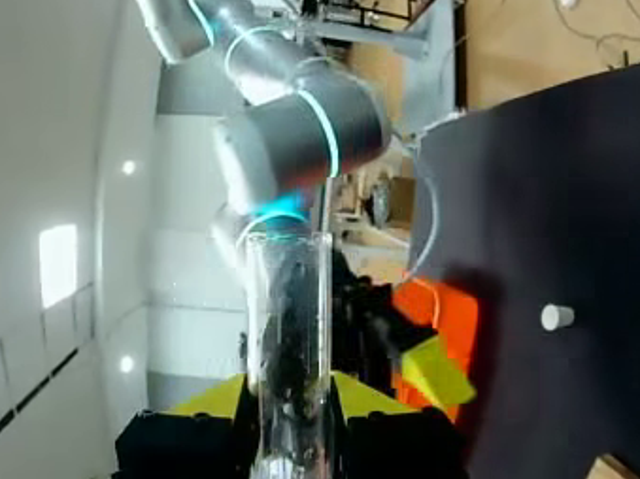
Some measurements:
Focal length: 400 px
Camera distance of the spot at pixel column 472, row 97 (meters)? A rough figure will do. -> ~1.9 metres
How far back is the spot at pixel column 36, row 447 relative to the spot at pixel column 569, row 470, as seen by the camera (meters)? A rough figure will do. -> ~1.9 metres
Camera distance of the spot at pixel column 59, row 263 (meters)? A rough figure will do. -> ~2.7 metres
